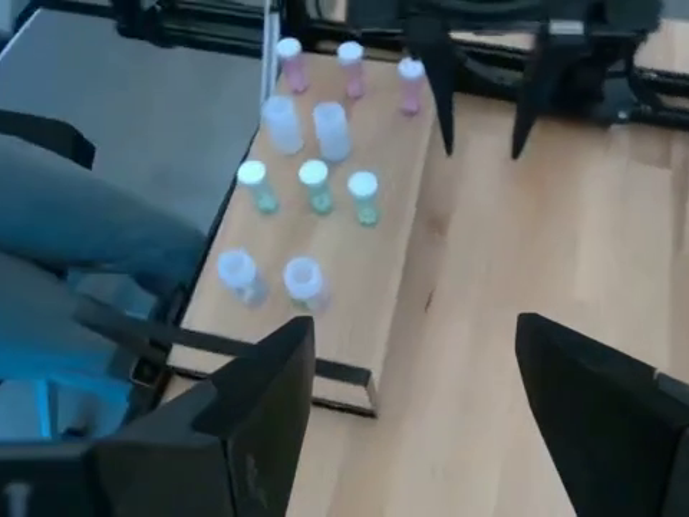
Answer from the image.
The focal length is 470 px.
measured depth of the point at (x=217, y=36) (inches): 26.7
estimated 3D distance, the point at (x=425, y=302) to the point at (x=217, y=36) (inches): 19.5
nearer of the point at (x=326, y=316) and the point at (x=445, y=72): point at (x=445, y=72)
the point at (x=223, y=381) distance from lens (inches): 2.9
